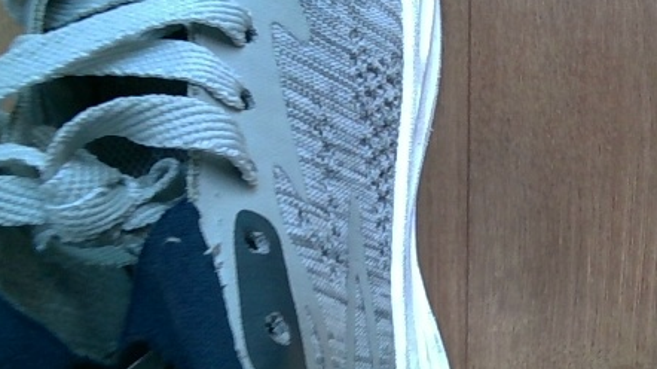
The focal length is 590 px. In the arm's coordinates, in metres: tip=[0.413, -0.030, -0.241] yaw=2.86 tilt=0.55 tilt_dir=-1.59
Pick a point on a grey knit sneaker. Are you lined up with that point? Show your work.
Grey knit sneaker: at (228, 52)
Where the gripper would land: (467, 291)
Error right in the image ≈ -0.037 m
Error up in the image ≈ 0.049 m
Image right, in the arm's axes = (cos(yaw), sin(yaw)) = (cos(2.86), sin(2.86)) = (-0.961, 0.278)
Image up, in the arm's axes = (-sin(yaw), cos(yaw)) = (-0.278, -0.961)
Move = error right * image right + error up * image up = -0.037 * (-0.961, 0.278) + 0.049 * (-0.278, -0.961) = (0.022, -0.057) m
Target = tip + move = (0.413, -0.030) + (0.022, -0.057) = (0.435, -0.087) m
Length of the move = sqrt(0.022^2 + (-0.057)^2) = 0.061 m
Lined up (within 0.02 m)? 0.061 >= 0.02, so no
